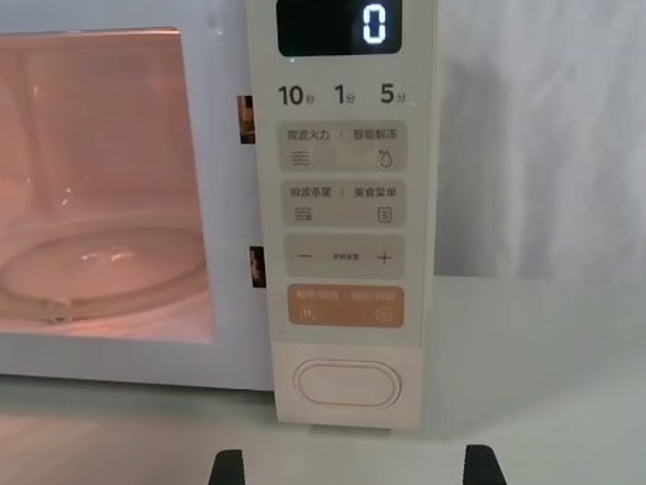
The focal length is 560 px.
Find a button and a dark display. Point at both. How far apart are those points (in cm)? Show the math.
Button: pixel (326, 381), depth: about 30.0 cm
Dark display: pixel (351, 23), depth: about 23.0 cm
Difference across the image: about 16.2 cm
Depth difference = 30.0 - 23.0 = 7.0 cm
Straight-line distance = sqrt(difference across the image^2 + depth difference^2) = sqrt(16.2^2 + 7.0^2) = 17.6 cm
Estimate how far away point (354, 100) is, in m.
0.242
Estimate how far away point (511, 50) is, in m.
0.536
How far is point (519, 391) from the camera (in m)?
0.363
